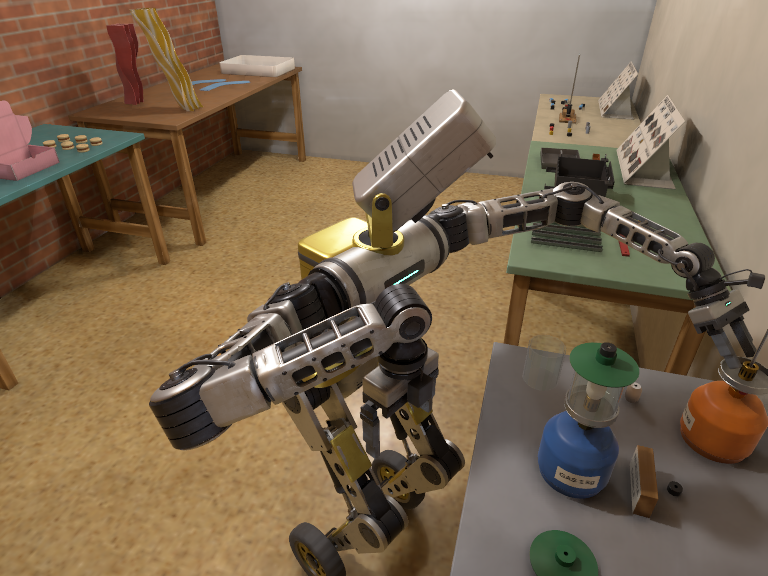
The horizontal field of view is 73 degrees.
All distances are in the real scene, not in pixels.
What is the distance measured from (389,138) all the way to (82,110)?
2277 mm

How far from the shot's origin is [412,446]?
2006 millimetres

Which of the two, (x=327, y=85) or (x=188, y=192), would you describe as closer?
(x=188, y=192)

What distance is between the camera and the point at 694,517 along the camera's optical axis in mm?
974

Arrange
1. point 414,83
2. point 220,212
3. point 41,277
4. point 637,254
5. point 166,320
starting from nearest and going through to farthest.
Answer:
1. point 637,254
2. point 166,320
3. point 41,277
4. point 220,212
5. point 414,83

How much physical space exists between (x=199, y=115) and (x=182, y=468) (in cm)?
206.0

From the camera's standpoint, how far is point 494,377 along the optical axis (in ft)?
4.231

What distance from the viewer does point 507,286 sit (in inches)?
115.62

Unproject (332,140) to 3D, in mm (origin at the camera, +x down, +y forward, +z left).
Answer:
(-1303, 4595, 455)

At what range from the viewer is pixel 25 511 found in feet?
5.846

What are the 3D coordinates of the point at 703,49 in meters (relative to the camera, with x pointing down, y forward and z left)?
(-1.002, 2.185, -1.342)

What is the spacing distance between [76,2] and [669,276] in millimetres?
3429

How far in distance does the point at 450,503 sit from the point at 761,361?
40.93 inches

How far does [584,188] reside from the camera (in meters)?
1.185

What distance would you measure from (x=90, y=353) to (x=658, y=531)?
2431 mm

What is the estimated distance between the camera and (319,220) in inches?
143.47

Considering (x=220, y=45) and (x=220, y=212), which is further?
(x=220, y=45)

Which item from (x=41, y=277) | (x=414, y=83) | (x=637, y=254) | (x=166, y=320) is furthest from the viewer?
(x=414, y=83)

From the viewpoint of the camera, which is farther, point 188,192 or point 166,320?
point 188,192

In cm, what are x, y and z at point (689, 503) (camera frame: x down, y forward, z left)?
(41.4, 99.8, -58.6)

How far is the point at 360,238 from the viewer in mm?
1024

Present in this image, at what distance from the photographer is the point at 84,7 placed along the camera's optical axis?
121.15 inches

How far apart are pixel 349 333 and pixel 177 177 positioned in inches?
155.67
